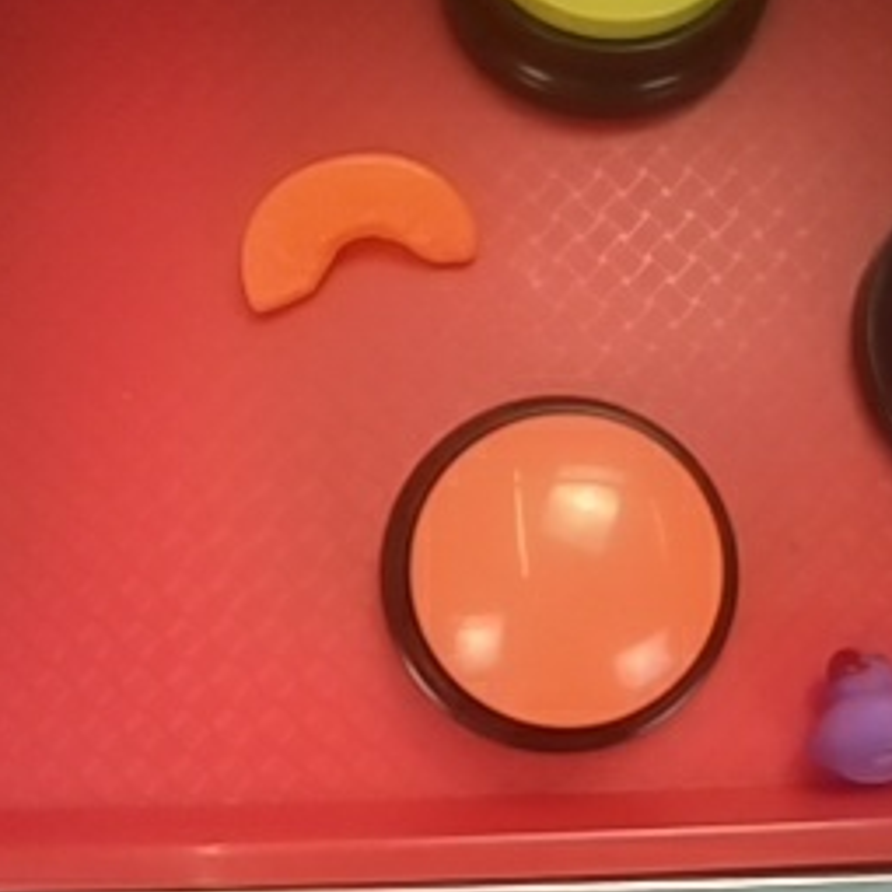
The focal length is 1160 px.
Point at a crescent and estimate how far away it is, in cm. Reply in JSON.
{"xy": [355, 229], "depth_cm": 28.9}
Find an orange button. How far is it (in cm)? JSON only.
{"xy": [561, 575], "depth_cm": 26.4}
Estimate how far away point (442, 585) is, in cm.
26.5
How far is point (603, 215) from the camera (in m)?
0.300
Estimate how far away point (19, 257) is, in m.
0.295
